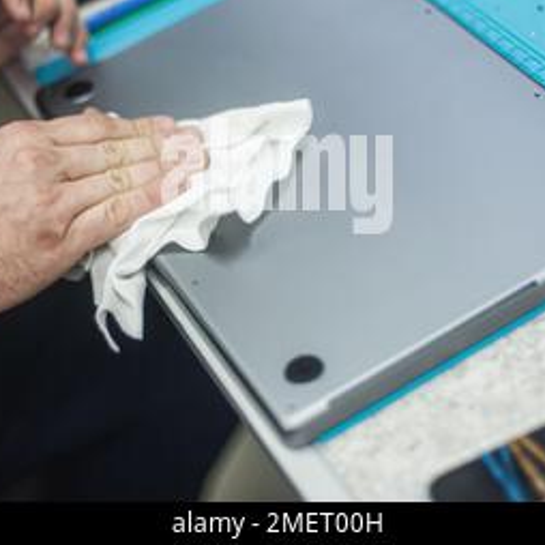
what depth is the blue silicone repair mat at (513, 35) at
83.6 centimetres
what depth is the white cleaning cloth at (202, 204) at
76.5 centimetres
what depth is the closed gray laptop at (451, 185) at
74.8 centimetres
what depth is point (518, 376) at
71.0 centimetres
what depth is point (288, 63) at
83.5 centimetres
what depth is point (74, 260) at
79.9 centimetres
